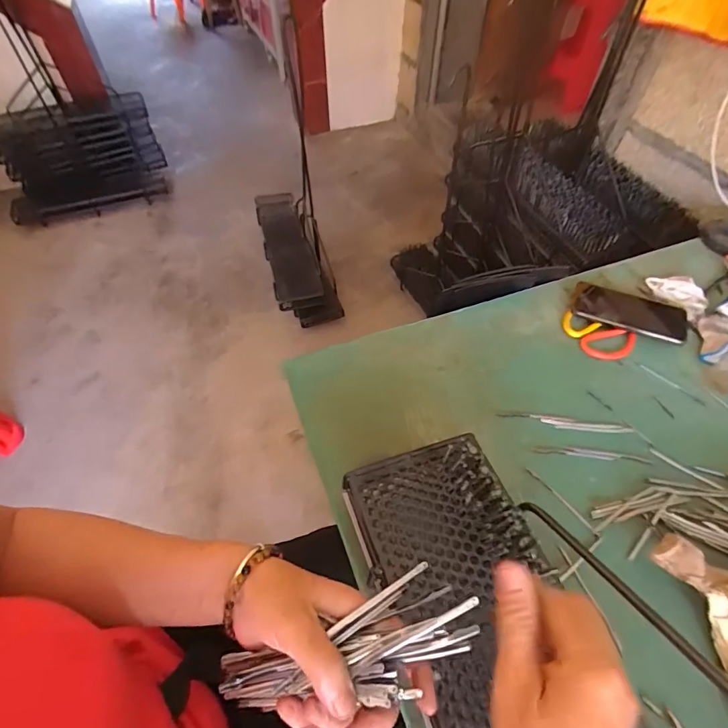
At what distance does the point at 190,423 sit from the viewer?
1236 millimetres

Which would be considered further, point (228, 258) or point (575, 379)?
point (228, 258)

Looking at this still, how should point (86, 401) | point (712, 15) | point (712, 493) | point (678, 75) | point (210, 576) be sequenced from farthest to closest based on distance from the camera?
point (86, 401) > point (678, 75) > point (712, 15) > point (712, 493) > point (210, 576)

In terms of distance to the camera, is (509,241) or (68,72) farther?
(68,72)

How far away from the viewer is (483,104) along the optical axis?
7.236 ft

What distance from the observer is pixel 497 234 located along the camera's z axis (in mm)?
1388

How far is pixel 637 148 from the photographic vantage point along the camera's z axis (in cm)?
114.3

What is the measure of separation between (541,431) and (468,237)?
103.8 centimetres

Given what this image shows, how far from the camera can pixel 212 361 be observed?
1376 mm

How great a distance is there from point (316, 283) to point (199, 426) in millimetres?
604

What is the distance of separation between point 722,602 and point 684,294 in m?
0.488

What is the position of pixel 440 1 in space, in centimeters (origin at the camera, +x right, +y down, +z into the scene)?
(33.8, -160.1, 182.7)

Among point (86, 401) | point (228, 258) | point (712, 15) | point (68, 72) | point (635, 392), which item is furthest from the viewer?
point (68, 72)

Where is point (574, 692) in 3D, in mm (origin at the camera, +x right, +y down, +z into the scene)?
(99, 155, 195)

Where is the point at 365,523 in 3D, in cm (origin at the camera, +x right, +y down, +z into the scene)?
(0.1, 14.9, 38.6)

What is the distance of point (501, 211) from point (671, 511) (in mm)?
1068

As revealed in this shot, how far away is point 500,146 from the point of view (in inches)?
44.02

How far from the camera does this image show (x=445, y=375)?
0.596m

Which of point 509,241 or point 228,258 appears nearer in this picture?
point 509,241

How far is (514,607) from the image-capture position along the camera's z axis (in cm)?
23.2

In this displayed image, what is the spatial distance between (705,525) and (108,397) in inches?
59.91

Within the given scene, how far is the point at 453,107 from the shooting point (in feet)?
7.013

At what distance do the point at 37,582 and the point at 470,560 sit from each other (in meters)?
0.337
